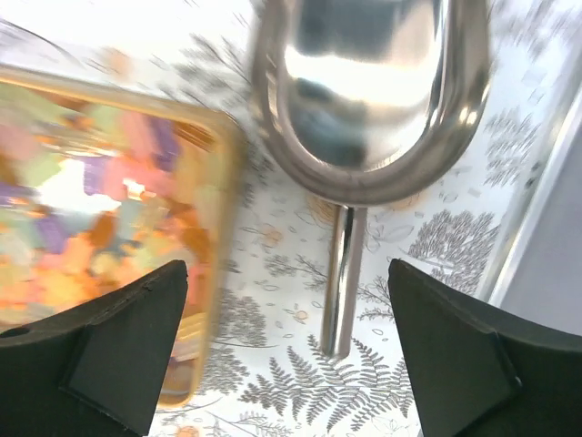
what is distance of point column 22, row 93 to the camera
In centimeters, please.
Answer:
20
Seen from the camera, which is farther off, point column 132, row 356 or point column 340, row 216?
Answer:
point column 340, row 216
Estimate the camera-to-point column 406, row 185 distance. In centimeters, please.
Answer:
19
